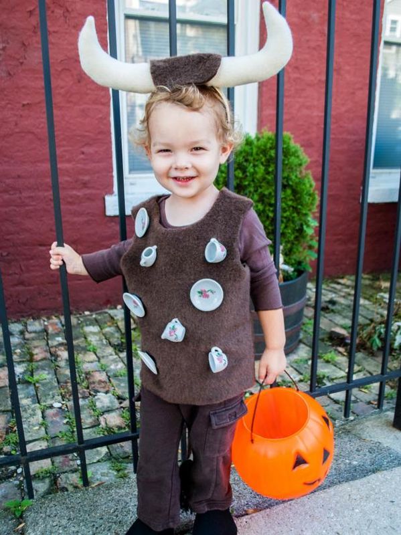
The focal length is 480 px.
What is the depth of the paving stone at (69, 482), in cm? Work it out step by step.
Edges: (56, 481), (81, 481)
True span ≈ 11.6 cm
Span in pixels = 81 - 56 = 25 px
Distance from the camera = focal length * true span / span in pixels = 480 * 11.6 / 25 = 222.7 cm
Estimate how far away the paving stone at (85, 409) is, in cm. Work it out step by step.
Edges: (80, 397), (94, 426)
True span ≈ 18.8 cm
Span in pixels = sqrt((94 - 80)^2 + (426 - 397)^2) = 32 px
Distance from the camera = focal length * true span / span in pixels = 480 * 18.8 / 32 = 282.0 cm
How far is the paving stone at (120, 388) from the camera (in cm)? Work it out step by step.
Edges: (117, 377), (125, 399)
True span ≈ 15.5 cm
Span in pixels = sqrt((125 - 117)^2 + (399 - 377)^2) = 23 px
Distance from the camera = focal length * true span / span in pixels = 480 * 15.5 / 23 = 323.5 cm
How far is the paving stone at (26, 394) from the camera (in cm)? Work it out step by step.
Edges: (25, 383), (29, 404)
True span ≈ 13.7 cm
Span in pixels = sqrt((29 - 25)^2 + (404 - 383)^2) = 21 px
Distance from the camera = focal length * true span / span in pixels = 480 * 13.7 / 21 = 313.1 cm
